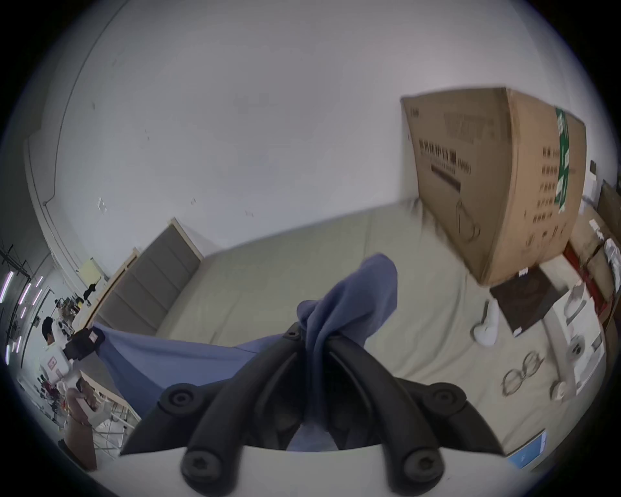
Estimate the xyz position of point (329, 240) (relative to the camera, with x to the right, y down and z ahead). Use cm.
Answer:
(8.5, -3.8, 81.2)

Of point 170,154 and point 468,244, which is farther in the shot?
point 170,154

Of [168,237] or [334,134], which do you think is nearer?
[334,134]

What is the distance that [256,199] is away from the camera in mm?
955

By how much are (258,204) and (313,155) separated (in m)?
0.400

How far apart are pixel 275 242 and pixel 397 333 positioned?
2.483ft

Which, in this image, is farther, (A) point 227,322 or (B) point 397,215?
(B) point 397,215

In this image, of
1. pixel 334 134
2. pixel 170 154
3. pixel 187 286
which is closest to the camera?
pixel 334 134

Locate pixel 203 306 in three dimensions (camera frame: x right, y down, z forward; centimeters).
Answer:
(-51.6, 28.0, 76.7)

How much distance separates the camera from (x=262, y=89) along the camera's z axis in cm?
59.4

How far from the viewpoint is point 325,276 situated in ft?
2.115

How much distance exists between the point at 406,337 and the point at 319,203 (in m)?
0.746

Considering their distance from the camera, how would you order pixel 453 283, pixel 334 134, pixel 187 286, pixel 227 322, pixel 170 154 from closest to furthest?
pixel 453 283 → pixel 227 322 → pixel 334 134 → pixel 170 154 → pixel 187 286

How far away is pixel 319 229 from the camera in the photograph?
36.18 inches

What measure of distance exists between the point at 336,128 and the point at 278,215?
1.789ft

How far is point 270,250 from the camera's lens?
0.930 m

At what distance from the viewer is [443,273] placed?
45.9 centimetres

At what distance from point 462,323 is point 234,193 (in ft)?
3.686

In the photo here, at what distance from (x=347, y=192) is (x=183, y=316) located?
3.482ft

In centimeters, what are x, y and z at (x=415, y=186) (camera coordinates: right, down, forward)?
(53.7, -31.9, 80.8)

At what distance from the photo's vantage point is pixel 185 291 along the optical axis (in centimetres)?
96.2

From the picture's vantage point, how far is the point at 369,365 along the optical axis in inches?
2.51

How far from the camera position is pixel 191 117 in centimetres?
66.4
